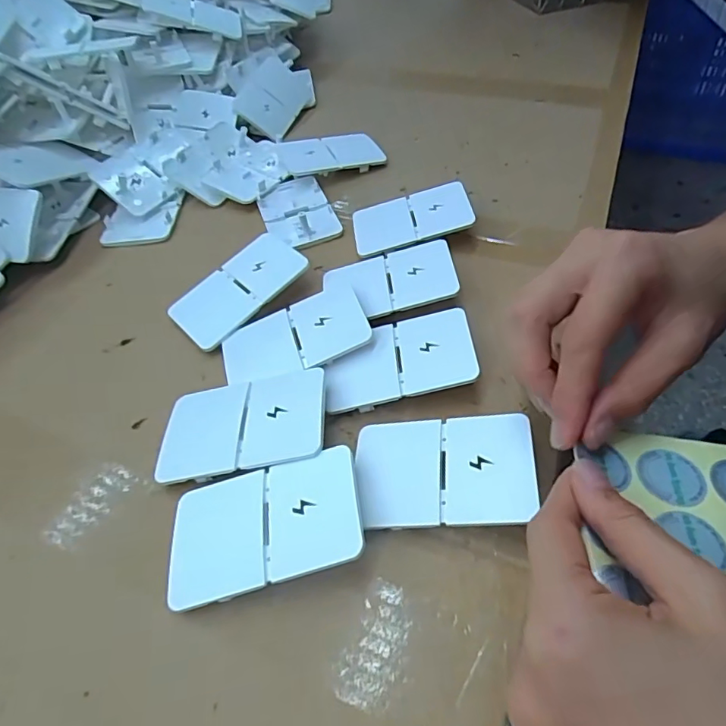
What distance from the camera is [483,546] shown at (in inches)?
9.13

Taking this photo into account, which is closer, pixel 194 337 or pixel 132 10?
pixel 194 337

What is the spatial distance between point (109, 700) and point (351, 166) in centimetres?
36.9

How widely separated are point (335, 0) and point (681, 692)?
847 mm

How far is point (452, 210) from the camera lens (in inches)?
13.65

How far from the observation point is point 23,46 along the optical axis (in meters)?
0.44

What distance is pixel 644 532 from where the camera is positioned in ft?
0.53

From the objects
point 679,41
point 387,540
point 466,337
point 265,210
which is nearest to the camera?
point 387,540

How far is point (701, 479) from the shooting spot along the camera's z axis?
199mm

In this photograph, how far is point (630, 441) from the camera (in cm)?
21.6

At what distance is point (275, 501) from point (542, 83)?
0.50 meters

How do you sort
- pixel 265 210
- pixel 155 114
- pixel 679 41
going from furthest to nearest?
pixel 679 41 → pixel 155 114 → pixel 265 210

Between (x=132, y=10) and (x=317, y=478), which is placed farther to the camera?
(x=132, y=10)

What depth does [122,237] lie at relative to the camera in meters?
0.40

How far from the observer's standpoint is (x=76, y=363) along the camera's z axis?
1.107ft

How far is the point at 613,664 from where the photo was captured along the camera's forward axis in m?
0.13

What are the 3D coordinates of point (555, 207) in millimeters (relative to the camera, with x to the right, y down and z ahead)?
(153, -124, 379)

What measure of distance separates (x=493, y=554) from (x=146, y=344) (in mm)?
243

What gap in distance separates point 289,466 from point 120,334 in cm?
17.0

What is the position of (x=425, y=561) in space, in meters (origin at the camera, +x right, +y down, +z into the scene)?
(0.029, 0.088, 0.233)

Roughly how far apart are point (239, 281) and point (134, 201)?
0.489 feet

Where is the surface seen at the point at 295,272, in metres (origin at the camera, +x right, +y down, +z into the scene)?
(-0.043, -0.060, 0.329)
